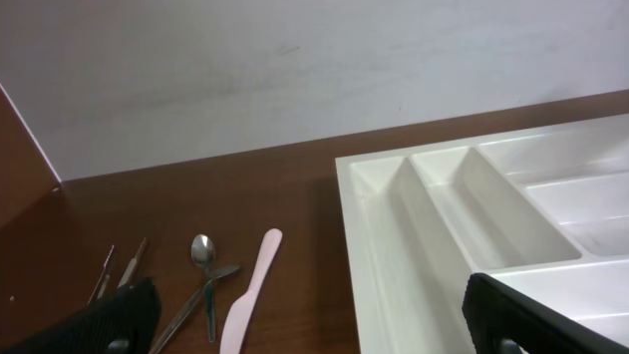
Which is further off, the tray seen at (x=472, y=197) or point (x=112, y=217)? point (x=112, y=217)
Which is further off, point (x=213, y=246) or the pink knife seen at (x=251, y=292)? point (x=213, y=246)
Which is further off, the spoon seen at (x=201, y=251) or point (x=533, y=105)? point (x=533, y=105)
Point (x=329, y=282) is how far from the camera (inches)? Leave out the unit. 12.6
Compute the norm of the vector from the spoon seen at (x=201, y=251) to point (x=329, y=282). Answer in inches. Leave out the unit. 6.0
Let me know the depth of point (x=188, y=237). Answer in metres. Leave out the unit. 0.419
